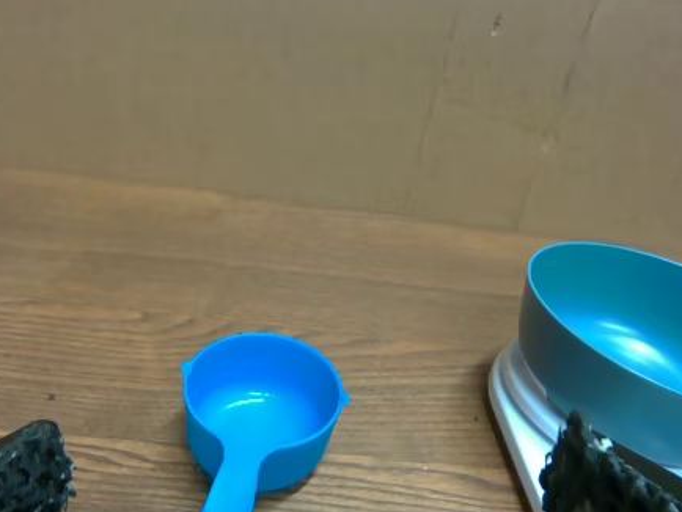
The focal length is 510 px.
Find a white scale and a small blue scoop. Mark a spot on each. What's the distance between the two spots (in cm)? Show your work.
White scale: pixel (528, 418), depth ~ 31.7 cm
Small blue scoop: pixel (266, 399), depth ~ 31.8 cm
Offset across the image ~ 16.4 cm
Depth offset = 31.8 - 31.7 = 0.1 cm
Straight-line distance = sqrt(offset across the image**2 + depth offset**2) = sqrt(16.4**2 + 0.1**2) = 16.4 cm
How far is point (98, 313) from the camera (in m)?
0.385
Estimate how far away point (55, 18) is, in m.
0.520
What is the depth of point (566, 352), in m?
0.274
